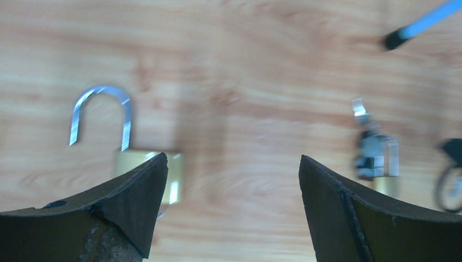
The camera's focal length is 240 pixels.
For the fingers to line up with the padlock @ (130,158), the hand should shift 10.6 centimeters left.
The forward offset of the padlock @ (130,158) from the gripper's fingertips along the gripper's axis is 5.1 centimeters.
